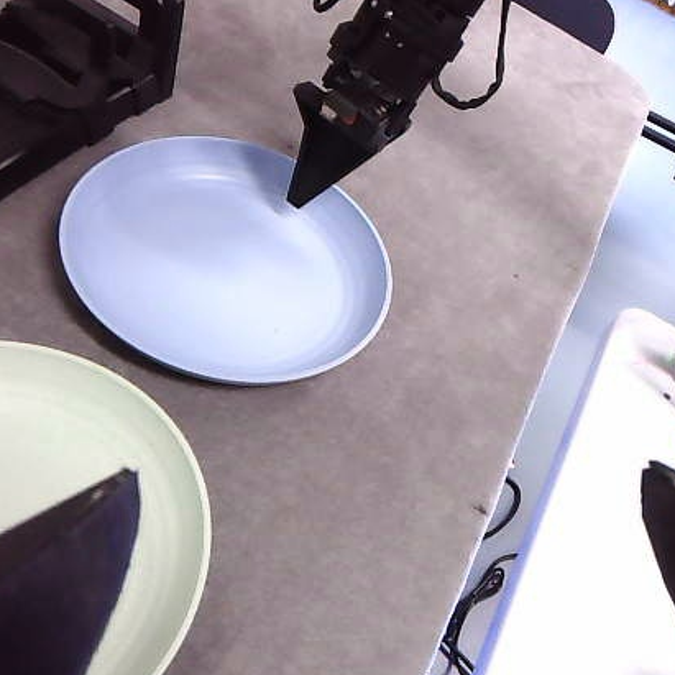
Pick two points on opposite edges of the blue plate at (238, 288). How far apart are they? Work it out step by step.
Real size ≈ 20.0 cm
Opposite edges: (64, 207), (385, 314)
Size in the image = √((385 − 64)² + (314 − 207)²) = 338 px
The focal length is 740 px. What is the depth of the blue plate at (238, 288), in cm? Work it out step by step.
Depth = focal length × real size / size in the image = 740 × 20.0 / 338 = 43.8 cm
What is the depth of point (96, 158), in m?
0.495
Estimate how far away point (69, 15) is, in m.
0.470
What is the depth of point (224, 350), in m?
0.435
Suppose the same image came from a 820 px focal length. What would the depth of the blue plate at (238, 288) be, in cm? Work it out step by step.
Depth = focal length × real size / size in the image = 820 × 20.0 / 338 = 48.5 cm
